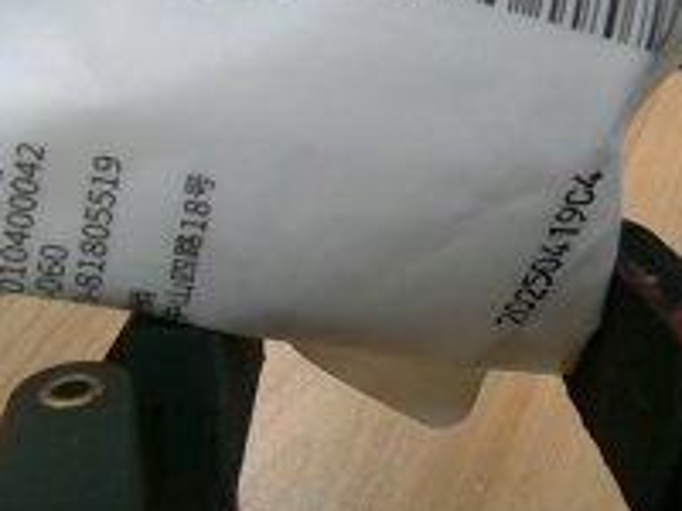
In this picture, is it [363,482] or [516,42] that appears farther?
[363,482]

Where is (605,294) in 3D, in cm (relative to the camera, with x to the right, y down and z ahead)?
(2.7, 0.4, 7.5)

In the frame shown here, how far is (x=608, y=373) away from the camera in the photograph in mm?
79

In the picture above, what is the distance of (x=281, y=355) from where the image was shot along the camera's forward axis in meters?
0.194

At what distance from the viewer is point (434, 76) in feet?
0.197

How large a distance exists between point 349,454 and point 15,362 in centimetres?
8.9

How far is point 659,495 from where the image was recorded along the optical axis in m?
0.072

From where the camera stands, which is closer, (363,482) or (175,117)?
(175,117)

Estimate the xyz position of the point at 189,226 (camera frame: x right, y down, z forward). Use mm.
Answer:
(-12, -2, 60)

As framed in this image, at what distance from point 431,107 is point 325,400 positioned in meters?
0.133

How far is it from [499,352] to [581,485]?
0.356 feet

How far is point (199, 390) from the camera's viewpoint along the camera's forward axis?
0.066 metres

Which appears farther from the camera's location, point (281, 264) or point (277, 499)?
point (277, 499)

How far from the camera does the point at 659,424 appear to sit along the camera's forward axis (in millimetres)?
71

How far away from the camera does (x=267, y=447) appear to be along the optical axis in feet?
0.571

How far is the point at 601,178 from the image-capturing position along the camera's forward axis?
65mm

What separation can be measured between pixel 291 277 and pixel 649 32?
37mm

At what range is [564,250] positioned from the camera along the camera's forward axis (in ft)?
0.223

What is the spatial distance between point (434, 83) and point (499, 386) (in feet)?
0.461

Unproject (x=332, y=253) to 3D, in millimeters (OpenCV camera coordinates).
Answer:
(-1, 0, 63)
